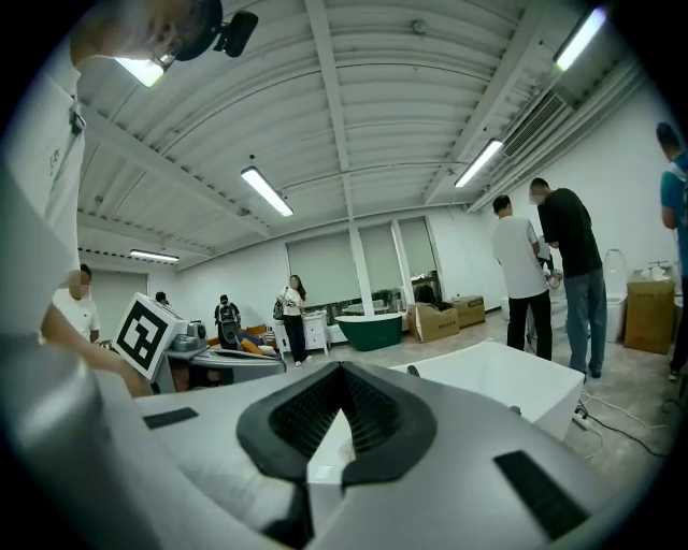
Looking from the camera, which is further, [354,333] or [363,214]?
[363,214]

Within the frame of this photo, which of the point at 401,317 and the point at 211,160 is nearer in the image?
the point at 211,160

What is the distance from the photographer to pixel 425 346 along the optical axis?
235.3cm

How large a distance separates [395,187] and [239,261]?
12.658 feet

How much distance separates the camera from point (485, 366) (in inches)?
32.35

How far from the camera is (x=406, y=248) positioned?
3.42 meters

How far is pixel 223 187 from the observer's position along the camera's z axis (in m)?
1.75

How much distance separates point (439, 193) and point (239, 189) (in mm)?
3763

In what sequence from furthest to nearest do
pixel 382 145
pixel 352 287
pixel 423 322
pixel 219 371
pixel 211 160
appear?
pixel 352 287 → pixel 423 322 → pixel 382 145 → pixel 211 160 → pixel 219 371

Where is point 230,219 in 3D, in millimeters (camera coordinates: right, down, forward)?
(-2117, -1166, 2577)

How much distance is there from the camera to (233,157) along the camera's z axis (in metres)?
1.37

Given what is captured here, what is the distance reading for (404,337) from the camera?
2.97 metres

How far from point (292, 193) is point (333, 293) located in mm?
2140

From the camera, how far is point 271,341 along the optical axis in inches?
123.48

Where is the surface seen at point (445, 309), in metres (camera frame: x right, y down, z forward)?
(1.846, 0.511, 2.640)

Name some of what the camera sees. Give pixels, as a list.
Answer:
- tub [495,376]

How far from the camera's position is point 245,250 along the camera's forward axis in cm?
360.6

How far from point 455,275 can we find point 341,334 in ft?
9.13
